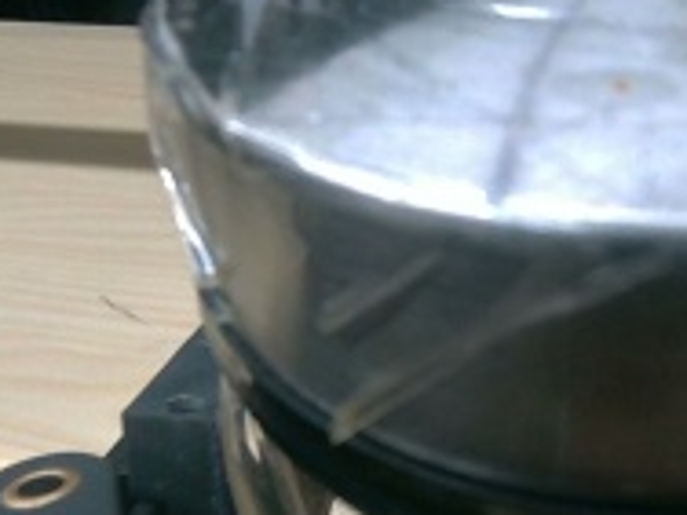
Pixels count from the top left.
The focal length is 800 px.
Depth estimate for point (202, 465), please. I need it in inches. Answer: Maybe 3.0 in.
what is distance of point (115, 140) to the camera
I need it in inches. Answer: 17.8 in.
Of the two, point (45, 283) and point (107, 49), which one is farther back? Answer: Farther: point (107, 49)
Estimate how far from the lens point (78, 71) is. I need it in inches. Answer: Estimated at 21.5 in.
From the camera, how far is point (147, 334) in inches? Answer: 12.0 in from the camera.
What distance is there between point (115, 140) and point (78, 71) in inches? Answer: About 4.7 in.
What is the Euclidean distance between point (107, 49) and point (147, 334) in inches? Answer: Around 12.9 in.
